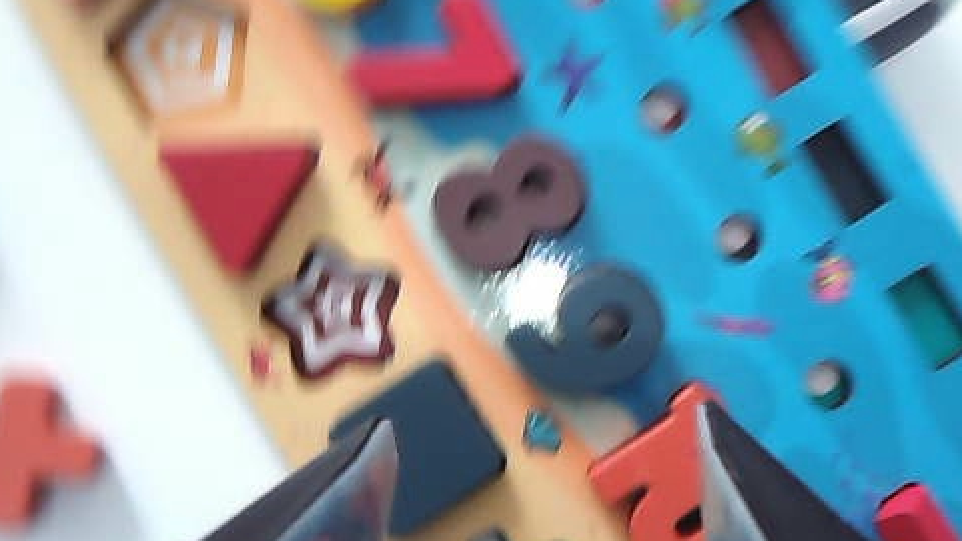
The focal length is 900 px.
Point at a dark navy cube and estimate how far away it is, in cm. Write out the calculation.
Pixel: (434, 442)
Edge pixels: (383, 392), (456, 504)
Size in the image = √((456 - 383)² + (504 - 392)²) = 134 px
True size ≈ 3.1 cm
Distance from the camera = focal length × true size / size in the image = 900 × 3.1 / 134 = 20.8 cm
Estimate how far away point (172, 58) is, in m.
0.22
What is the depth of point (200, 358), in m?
0.24
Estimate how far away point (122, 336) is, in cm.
23.5
